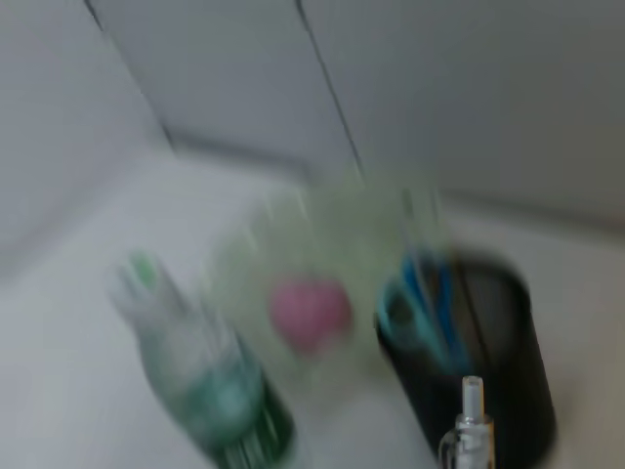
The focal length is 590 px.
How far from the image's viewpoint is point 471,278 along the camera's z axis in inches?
13.32

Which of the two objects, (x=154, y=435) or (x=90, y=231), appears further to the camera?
(x=90, y=231)

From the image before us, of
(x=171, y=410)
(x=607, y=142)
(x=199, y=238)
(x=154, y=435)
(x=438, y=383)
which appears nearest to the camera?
(x=438, y=383)

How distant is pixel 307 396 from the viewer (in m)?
0.453

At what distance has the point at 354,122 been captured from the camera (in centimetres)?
56.5

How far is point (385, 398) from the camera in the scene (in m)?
0.425

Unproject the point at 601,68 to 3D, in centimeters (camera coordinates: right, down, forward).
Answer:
(17.6, -10.4, 37.3)

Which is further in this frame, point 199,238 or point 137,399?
point 199,238

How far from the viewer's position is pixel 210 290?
1.678 ft

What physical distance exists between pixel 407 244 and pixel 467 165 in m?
0.084

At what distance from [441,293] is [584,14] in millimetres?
188

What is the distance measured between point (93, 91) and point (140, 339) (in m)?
0.573

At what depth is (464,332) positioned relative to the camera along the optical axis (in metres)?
0.319

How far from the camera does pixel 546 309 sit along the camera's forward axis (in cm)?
42.9

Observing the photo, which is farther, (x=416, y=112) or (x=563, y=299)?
(x=416, y=112)

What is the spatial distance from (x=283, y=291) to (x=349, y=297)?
53 millimetres

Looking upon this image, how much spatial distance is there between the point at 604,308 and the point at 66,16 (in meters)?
0.706

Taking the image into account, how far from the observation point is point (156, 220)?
0.765 metres

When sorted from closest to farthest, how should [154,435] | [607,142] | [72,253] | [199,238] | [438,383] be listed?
1. [438,383]
2. [607,142]
3. [154,435]
4. [199,238]
5. [72,253]

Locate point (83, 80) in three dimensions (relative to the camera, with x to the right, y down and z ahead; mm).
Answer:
(-313, -206, 794)

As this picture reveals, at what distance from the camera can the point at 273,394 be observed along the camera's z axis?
38.0 centimetres

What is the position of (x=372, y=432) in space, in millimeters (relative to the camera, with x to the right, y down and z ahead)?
(37, 135, 407)

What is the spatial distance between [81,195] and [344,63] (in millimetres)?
480
